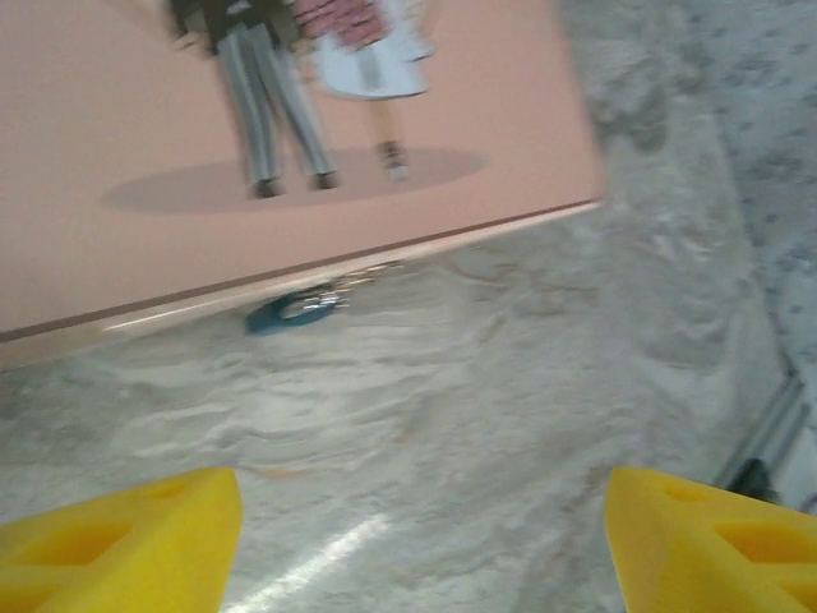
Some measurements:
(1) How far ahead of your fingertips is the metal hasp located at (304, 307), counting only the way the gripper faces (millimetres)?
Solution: That'd be 79 millimetres.
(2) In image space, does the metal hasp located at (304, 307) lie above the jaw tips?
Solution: Yes.
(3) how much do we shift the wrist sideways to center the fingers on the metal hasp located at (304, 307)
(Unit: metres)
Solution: 0.038 metres to the left, roughly.
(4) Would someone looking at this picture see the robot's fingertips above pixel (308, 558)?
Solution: Yes.
